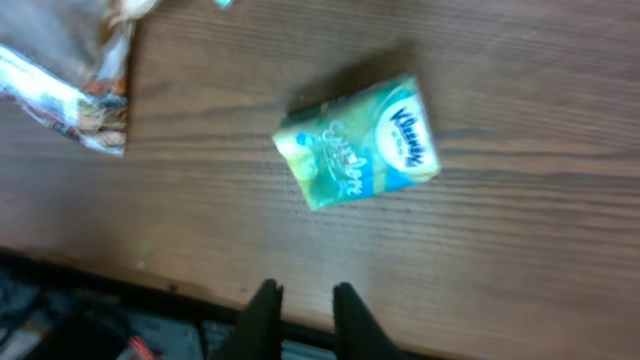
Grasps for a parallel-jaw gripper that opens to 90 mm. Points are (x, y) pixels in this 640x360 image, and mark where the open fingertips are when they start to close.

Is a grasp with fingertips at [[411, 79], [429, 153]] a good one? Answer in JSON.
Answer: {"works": false, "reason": "too_narrow"}

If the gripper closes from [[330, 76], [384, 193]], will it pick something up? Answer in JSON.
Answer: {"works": true}

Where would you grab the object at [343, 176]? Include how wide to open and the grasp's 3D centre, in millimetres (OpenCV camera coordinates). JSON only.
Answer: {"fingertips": [[305, 68], [356, 208]], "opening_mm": 89, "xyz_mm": [9, -18, 183]}

